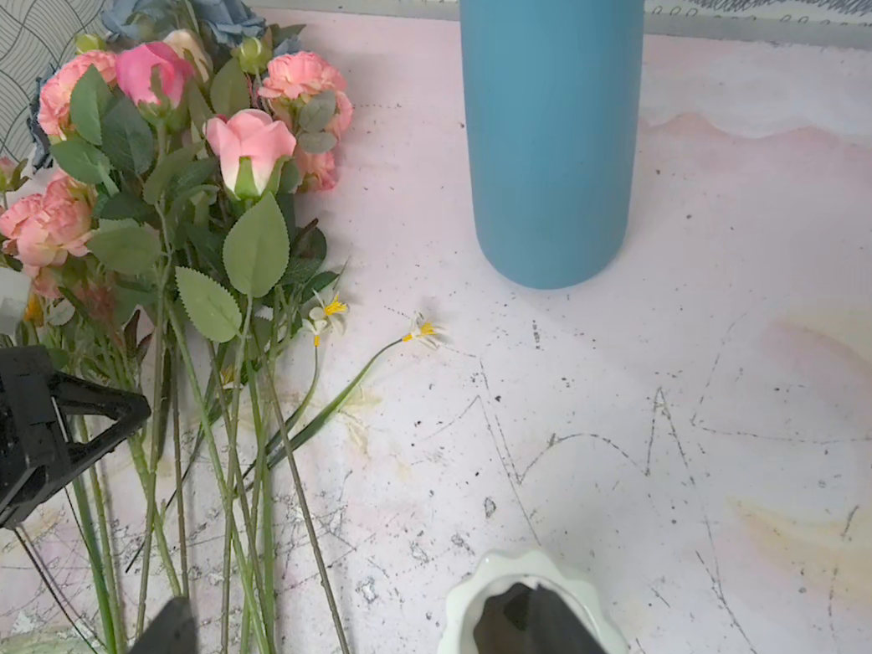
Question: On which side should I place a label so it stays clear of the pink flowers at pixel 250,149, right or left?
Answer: Right.

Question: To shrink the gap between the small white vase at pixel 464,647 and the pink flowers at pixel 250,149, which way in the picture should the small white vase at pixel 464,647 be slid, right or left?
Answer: Left.

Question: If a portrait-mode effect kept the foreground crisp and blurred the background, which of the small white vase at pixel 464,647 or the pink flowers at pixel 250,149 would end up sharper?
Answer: The small white vase.

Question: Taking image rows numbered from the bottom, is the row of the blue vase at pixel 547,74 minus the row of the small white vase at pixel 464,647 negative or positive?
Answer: Positive.

